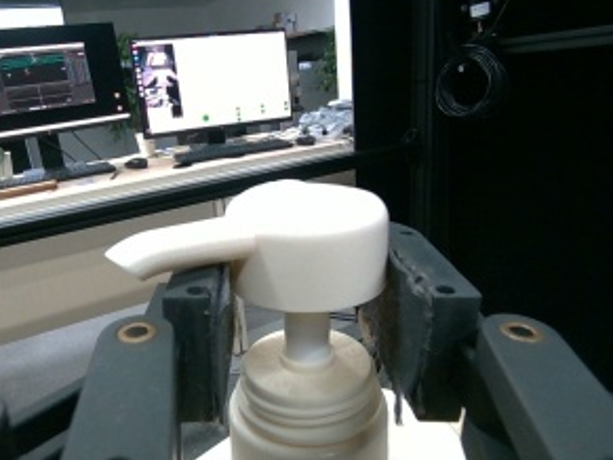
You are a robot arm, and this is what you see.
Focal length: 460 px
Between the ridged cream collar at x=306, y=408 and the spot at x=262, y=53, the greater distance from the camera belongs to the spot at x=262, y=53.
